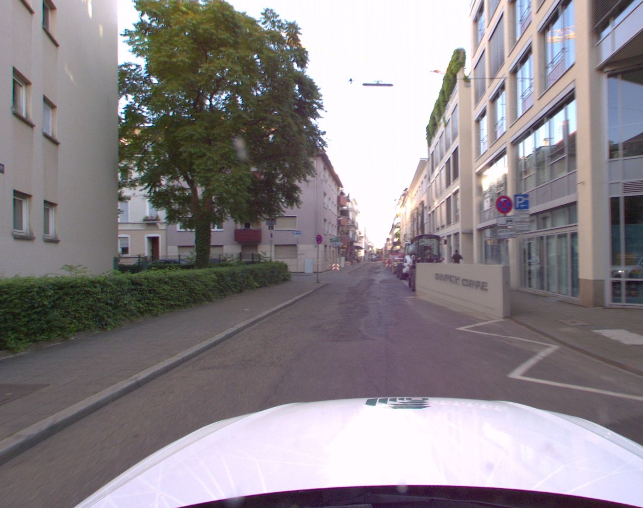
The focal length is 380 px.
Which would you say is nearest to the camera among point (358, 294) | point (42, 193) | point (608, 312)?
point (608, 312)

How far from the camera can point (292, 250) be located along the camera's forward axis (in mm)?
38850

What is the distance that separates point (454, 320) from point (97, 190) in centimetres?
1457

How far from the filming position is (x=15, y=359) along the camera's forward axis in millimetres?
6628

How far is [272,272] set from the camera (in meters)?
21.2

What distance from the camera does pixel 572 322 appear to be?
7.44 m

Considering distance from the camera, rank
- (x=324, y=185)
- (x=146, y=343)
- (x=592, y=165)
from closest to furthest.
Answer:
(x=146, y=343)
(x=592, y=165)
(x=324, y=185)

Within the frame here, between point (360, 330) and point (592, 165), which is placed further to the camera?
point (592, 165)

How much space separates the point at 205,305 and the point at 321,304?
3.51 meters

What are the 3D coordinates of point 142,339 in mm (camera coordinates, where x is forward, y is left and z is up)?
(7927, 3217, -1567)

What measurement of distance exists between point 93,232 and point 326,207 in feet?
91.1

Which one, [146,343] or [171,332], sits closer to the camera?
[146,343]

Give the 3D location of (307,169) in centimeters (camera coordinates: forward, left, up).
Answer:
(1781, 49, 377)

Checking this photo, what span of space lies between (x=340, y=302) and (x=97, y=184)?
34.8 ft

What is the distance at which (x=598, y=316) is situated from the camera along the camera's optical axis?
7768mm

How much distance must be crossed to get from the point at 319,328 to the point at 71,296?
181 inches

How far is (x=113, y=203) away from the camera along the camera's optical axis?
748 inches

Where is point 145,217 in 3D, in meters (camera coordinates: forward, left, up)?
(40.58, 16.25, 3.44)

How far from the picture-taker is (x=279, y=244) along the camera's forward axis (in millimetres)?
39040

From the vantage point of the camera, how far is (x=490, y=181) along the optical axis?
19705mm

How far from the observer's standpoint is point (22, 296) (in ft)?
23.6

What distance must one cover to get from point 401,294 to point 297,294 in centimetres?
432

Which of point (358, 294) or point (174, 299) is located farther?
point (358, 294)
